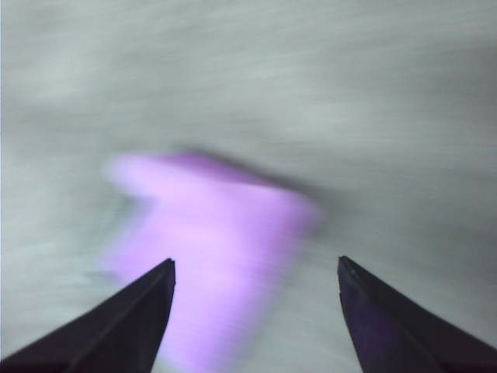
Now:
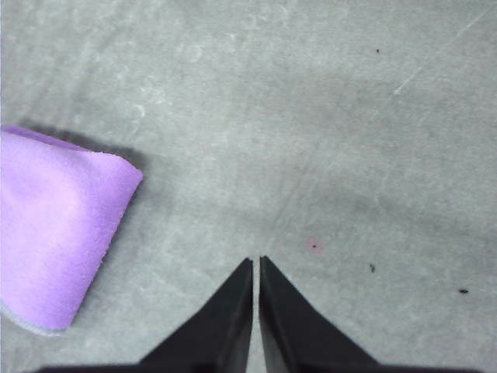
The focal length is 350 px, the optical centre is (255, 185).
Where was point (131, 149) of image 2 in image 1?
[274, 175]
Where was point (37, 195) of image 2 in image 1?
[182, 224]
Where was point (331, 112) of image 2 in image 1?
out of view
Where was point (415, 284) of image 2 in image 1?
out of view
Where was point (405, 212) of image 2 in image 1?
out of view
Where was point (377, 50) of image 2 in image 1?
out of view
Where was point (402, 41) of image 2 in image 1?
out of view
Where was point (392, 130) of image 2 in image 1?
out of view
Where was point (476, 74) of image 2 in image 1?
out of view
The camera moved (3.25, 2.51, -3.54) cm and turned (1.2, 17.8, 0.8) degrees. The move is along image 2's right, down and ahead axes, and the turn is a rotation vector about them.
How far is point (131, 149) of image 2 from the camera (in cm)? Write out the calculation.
In image 1: (274, 175)
Lens distortion: small
Corrected for the turn = (274, 175) rotated by (-1.2, -17.8, -0.8) degrees = (163, 183)
Parallax in y = 183 - 149 = 34 px
Pixels from centre = 183 - 185 = -2 px
Depth = (focal length × move down - pixels from centre × move ahead) / parallax = (350 × 2.51 - (-2) × (-3.54)) / 34 = (878.5 - 7.08) / 34 = 871.42 / 34 = 25.6 cm
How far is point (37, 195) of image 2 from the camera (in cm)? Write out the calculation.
In image 1: (182, 224)
Lens distortion: small
Corrected for the turn = (182, 224) rotated by (-1.2, -17.8, -0.8) degrees = (57, 239)
Parallax in y = 239 - 195 = 44 px
Pixels from centre = 239 - 185 = 54 px
Depth = (focal length × move down - pixels from centre × move ahead) / parallax = (350 × 2.51 - 54 × (-3.54)) / 44 = (878.5 - (-191.16)) / 44 = 1069.66 / 44 = 24.3 cm
